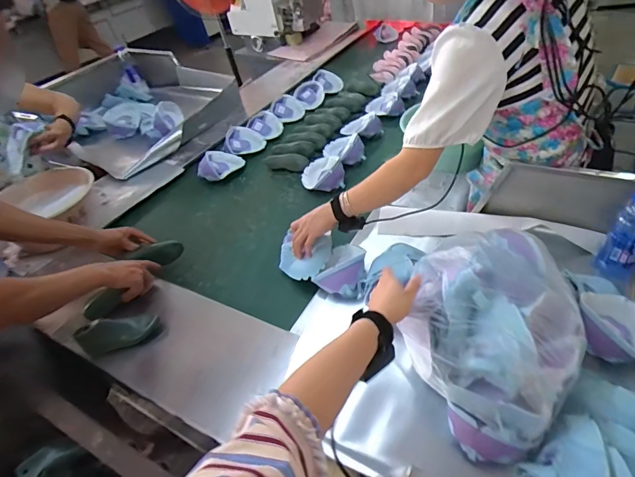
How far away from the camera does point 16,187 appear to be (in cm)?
134.8

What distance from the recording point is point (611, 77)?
2052 millimetres

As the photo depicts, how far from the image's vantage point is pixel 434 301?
58.3 centimetres

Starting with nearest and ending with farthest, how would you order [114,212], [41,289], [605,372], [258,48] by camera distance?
[605,372]
[41,289]
[114,212]
[258,48]

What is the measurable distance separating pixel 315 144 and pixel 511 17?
0.814 m

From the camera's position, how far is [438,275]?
24.19 inches

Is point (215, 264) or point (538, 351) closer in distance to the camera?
point (538, 351)

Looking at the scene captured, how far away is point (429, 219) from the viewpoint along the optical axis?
1.005m

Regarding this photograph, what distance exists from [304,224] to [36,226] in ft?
2.200

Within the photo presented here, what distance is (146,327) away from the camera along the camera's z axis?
0.904m

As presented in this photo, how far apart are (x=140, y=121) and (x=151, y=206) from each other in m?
0.508

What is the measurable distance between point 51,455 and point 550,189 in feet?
4.212

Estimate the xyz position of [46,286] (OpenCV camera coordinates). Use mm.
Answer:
(-487, 87, 745)

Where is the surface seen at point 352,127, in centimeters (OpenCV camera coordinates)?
(14.5, -44.8, 152.6)

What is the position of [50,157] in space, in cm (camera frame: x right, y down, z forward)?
(-98.6, -30.3, 153.0)

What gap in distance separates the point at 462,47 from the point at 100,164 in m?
1.512

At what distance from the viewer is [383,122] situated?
1.489m

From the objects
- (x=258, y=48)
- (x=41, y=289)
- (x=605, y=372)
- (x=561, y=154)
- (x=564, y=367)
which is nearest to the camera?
(x=564, y=367)

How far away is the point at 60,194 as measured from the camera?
4.665 feet

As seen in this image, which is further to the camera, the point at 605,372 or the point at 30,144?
the point at 30,144

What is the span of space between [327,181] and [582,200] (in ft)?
2.320

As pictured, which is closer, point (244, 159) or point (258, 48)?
point (244, 159)

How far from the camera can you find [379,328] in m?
0.510
